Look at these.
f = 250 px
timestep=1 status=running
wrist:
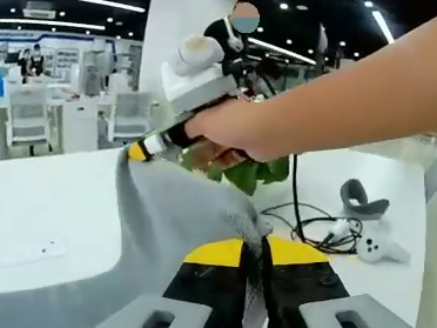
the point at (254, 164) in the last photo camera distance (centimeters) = 61.6
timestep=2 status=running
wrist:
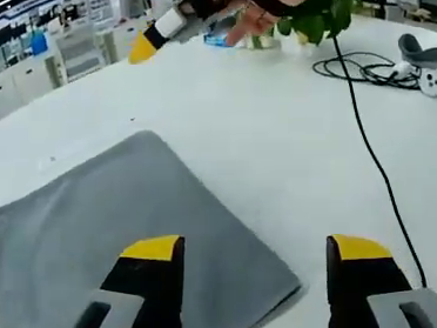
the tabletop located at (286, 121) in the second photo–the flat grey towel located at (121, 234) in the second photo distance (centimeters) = 32.1
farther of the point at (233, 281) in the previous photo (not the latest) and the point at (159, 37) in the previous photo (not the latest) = point at (159, 37) in the previous photo (not the latest)
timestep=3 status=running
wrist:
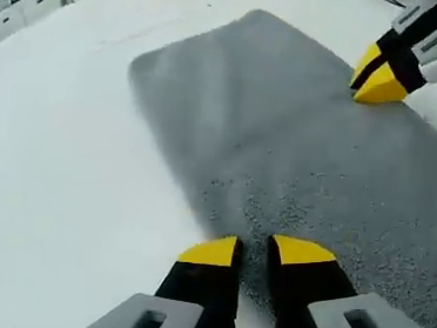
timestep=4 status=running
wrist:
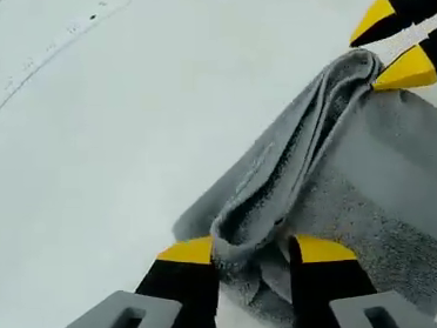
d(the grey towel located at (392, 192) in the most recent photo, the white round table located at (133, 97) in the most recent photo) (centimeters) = 22.3
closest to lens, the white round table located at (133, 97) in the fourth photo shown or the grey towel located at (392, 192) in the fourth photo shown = grey towel
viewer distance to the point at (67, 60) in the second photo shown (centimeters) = 206.2
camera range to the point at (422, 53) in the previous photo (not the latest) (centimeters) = 11.9
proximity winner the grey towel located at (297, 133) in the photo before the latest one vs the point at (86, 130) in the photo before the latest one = grey towel located at (297, 133) in the photo before the latest one
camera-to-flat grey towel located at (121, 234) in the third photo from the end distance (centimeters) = 28.8
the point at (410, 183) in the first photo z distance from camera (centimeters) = 91.9
